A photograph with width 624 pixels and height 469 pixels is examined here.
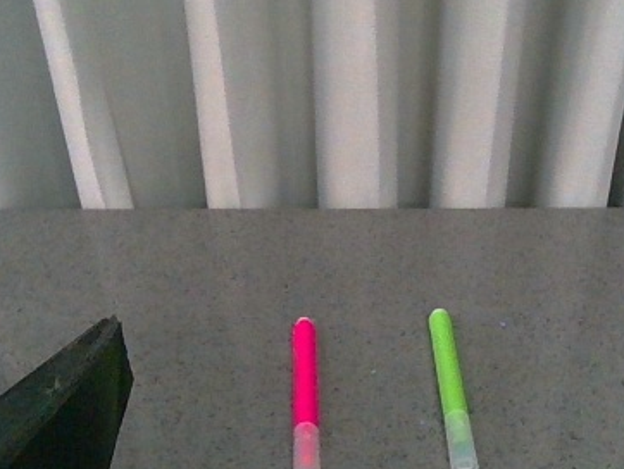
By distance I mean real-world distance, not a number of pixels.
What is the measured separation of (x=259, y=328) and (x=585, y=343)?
0.237 m

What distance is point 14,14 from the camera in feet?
2.022

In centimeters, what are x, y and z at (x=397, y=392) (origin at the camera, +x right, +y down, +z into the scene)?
(5.7, 10.3, 45.8)

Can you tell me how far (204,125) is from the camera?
0.626 m

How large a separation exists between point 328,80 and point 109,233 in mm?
244

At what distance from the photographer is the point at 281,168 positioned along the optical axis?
0.686m

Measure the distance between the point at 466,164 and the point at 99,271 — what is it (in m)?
0.342

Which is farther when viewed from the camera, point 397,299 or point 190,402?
point 397,299

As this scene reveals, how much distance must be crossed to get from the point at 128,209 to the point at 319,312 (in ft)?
0.809

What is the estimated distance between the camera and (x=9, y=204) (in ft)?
2.317

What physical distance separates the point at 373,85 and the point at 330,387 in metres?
0.266

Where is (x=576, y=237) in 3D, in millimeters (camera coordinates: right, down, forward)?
(238, 2, 609)

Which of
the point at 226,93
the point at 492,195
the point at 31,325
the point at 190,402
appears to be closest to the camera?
the point at 190,402

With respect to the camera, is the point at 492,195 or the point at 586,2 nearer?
the point at 586,2

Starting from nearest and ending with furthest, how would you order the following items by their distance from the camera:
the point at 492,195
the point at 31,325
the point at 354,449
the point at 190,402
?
the point at 354,449 < the point at 190,402 < the point at 31,325 < the point at 492,195

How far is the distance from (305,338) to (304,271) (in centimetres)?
10.0

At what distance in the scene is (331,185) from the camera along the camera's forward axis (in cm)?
66.9

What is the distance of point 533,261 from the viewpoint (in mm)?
578

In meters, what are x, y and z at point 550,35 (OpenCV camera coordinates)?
(0.215, -0.179, 0.596)

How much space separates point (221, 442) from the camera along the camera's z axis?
43.0 cm

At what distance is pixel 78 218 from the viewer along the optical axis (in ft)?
2.178

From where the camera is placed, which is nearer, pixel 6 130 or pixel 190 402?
pixel 190 402

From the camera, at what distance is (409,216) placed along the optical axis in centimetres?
64.8
